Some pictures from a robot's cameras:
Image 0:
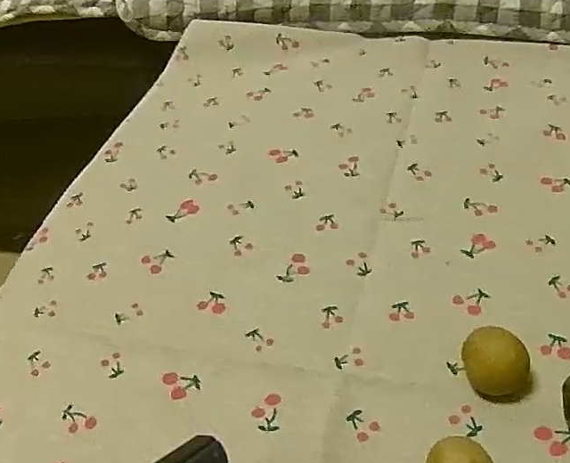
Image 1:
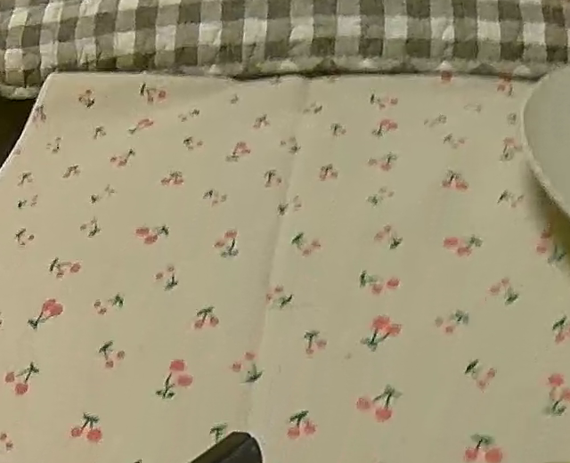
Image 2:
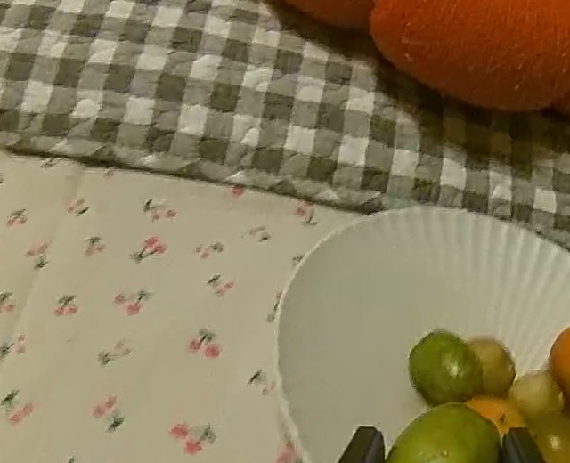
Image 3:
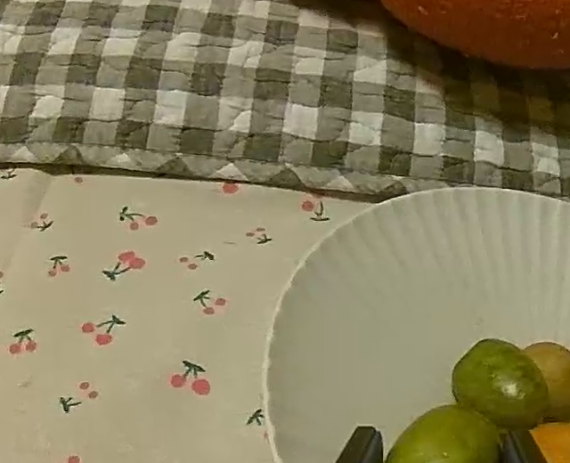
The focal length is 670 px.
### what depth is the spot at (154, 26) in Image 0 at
514 mm.

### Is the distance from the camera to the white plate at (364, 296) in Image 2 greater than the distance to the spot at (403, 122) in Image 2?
No.

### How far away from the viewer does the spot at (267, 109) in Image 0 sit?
418 mm.

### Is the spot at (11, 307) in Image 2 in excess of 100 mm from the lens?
Yes.

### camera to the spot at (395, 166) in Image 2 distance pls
374 mm.

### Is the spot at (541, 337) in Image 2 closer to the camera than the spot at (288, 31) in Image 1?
Yes.

